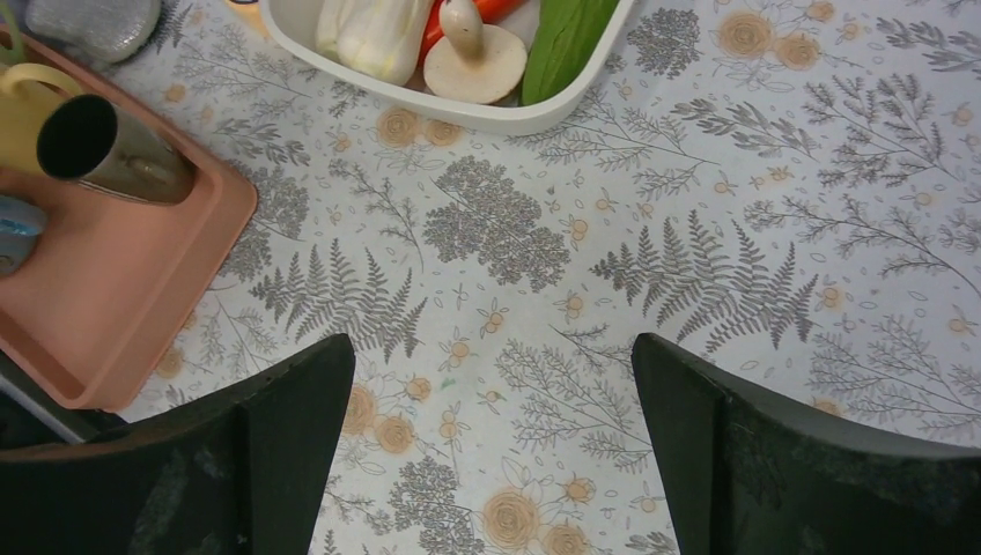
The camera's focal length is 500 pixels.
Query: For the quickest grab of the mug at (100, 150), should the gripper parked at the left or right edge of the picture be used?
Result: Left.
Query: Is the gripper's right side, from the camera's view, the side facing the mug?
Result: No.
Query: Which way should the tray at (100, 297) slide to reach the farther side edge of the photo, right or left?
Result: Right.
